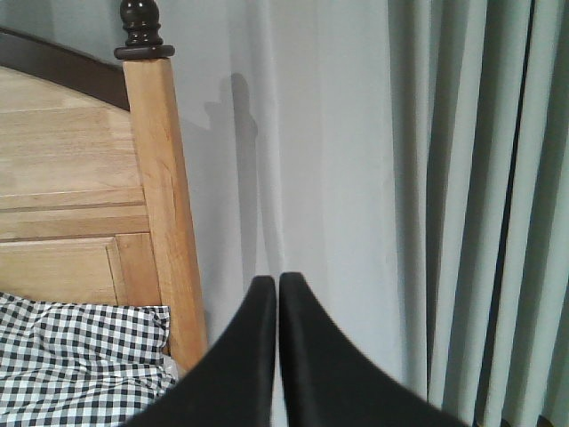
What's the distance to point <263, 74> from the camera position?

0.795 m, roughly.

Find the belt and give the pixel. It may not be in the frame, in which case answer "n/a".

n/a

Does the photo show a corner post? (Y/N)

Y

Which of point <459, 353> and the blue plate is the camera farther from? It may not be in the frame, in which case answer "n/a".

n/a

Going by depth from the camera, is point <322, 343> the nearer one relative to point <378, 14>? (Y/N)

Y

